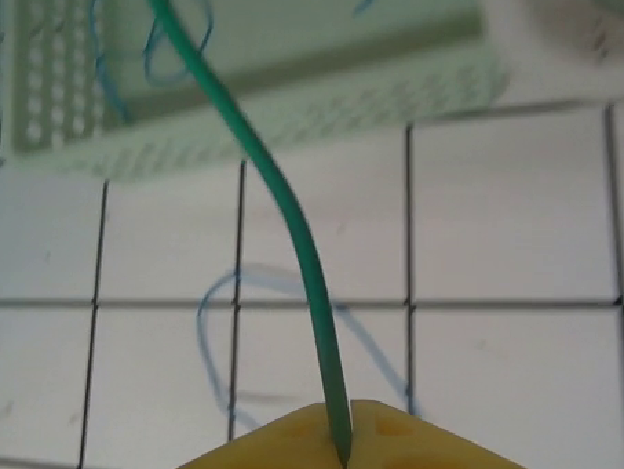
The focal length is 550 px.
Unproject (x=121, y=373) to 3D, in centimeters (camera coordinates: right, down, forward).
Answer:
(-11.4, 8.3, 33.1)

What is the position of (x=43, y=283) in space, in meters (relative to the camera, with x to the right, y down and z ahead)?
(-0.177, 0.032, 0.363)

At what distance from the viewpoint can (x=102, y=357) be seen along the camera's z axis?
0.338 m

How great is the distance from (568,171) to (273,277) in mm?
164

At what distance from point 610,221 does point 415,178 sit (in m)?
0.097

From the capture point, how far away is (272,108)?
9.09 inches

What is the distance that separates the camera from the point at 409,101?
261 mm

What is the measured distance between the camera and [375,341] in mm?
282

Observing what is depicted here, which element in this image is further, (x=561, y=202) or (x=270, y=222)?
(x=270, y=222)

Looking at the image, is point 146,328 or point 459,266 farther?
point 146,328

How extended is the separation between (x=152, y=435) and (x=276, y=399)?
0.081m

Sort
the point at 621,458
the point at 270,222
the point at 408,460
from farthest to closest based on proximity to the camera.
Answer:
1. the point at 270,222
2. the point at 621,458
3. the point at 408,460

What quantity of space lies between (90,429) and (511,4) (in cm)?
31.9

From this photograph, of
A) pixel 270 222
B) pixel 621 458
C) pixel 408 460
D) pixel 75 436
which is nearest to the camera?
pixel 408 460

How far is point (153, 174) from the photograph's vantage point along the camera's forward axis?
326mm

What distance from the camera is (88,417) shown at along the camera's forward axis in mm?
334

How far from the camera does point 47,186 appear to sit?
0.376m

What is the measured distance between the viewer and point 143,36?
36.4 cm

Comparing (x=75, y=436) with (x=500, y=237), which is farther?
(x=75, y=436)

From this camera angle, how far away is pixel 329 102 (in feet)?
0.742

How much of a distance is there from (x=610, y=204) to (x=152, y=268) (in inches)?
10.11

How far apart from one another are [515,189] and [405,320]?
0.087m

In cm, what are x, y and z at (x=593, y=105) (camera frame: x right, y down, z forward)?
(14.0, -6.4, 26.4)
